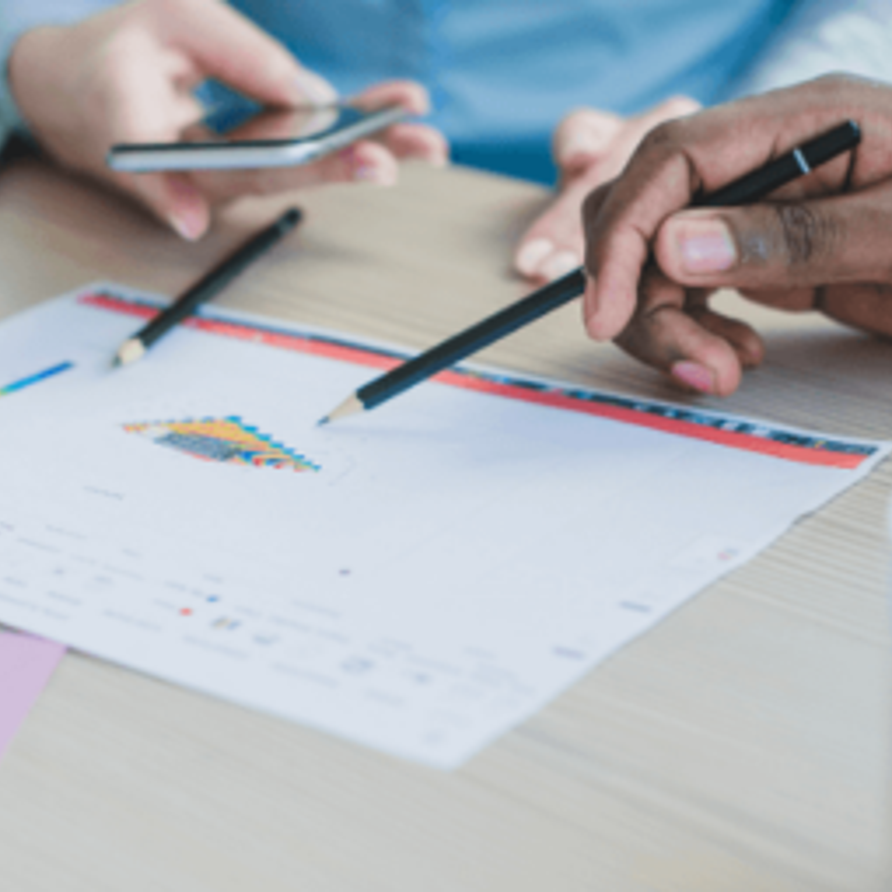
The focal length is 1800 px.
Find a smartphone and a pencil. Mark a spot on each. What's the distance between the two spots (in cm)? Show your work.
Smartphone: pixel (260, 141), depth ≈ 63.4 cm
Pencil: pixel (575, 278), depth ≈ 54.2 cm
Difference across the image ≈ 12.4 cm
Depth difference = 63.4 − 54.2 = 9.2 cm
Distance = √(difference across the image² + depth difference²) = √(12.4² + 9.2²) = 15.4 cm
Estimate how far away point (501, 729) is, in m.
0.392
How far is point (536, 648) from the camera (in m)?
0.413
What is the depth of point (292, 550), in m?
0.452
